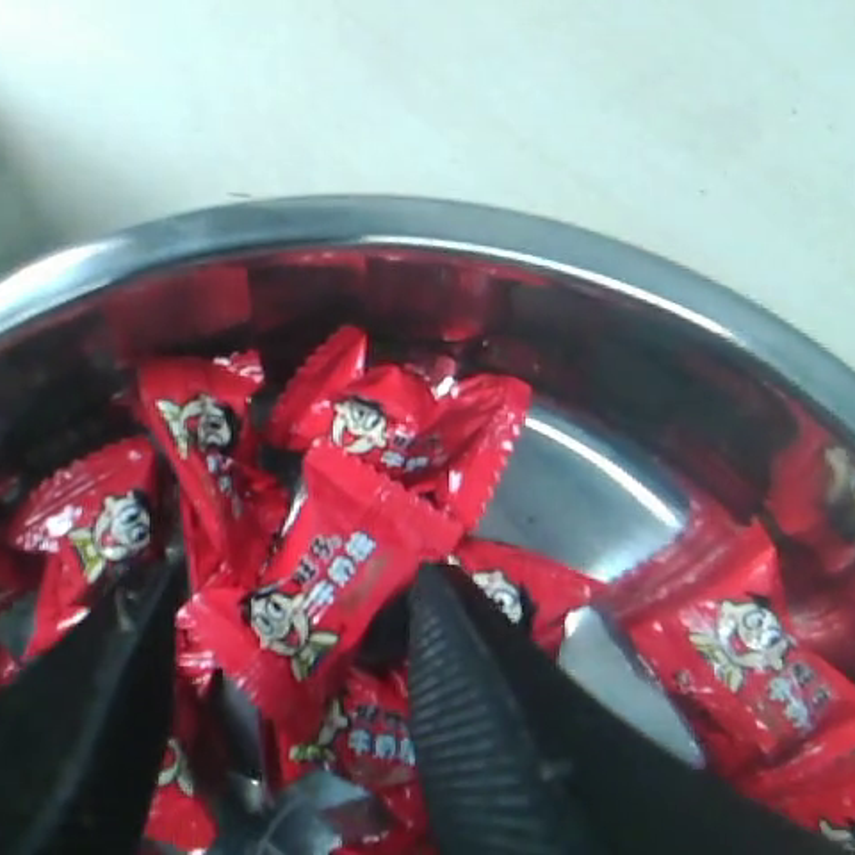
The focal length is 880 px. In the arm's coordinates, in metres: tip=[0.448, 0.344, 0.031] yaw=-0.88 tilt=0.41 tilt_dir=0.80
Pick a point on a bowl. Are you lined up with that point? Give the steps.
Bowl: pixel (683, 401)
Spot straight below the gripper: (302, 589)
Gap right in the picture ≈ 0.062 m
Gap up in the picture ≈ 0.033 m
Picture right, in the arm's axes = (cos(yaw), sin(yaw)) = (cos(-0.88), sin(-0.88)) = (0.637, -0.771)
Picture up, in the arm's axes = (-sin(yaw), cos(yaw)) = (0.771, 0.637)
Move = gap right * picture right + gap up * picture up = 0.062 * (0.637, -0.771) + 0.033 * (0.771, 0.637) = (0.065, -0.027) m
Goal = tip + move = (0.448, 0.344) + (0.065, -0.027) = (0.513, 0.317) m
Distance to move = sqrt(0.065^2 + (-0.027)^2) = 0.070 m
Lined up (within 0.02 m)? 0.070 >= 0.02, so no
